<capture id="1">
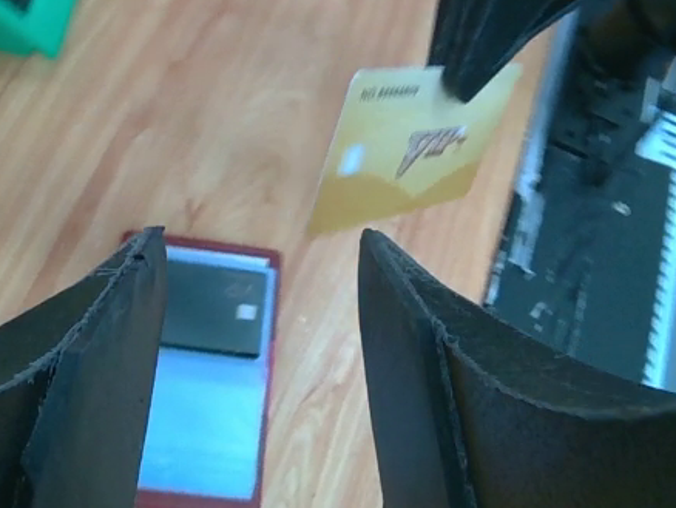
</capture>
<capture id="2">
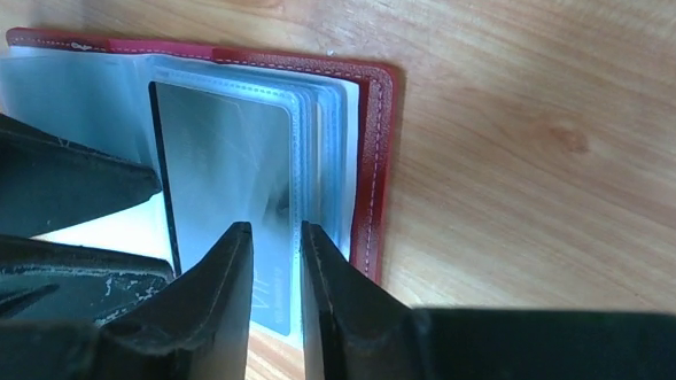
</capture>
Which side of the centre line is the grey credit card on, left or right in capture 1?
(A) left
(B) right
A

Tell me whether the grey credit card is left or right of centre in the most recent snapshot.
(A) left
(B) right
A

